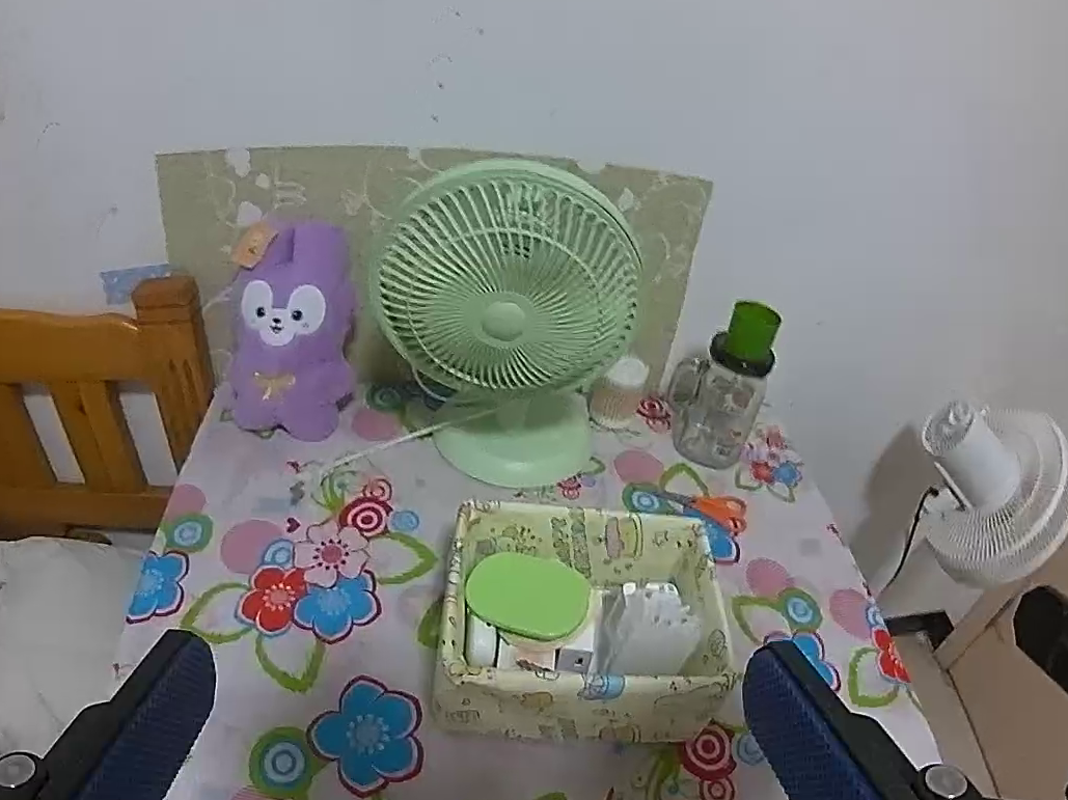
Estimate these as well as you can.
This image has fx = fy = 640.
Query: Would pulling the green desk fan toward the green lid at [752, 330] mean dragging it to the right in the image?
Result: Yes.
Query: Which direction of camera yaw, left or right, would bring the purple plush toy closer to the middle of the image?
Result: Left.
Query: Is it untrue that the green desk fan is not left of the purple plush toy?
Result: No.
Query: To slide the green lid toward the centre of the photo, which side of it should I push, right or left?
Result: Right.
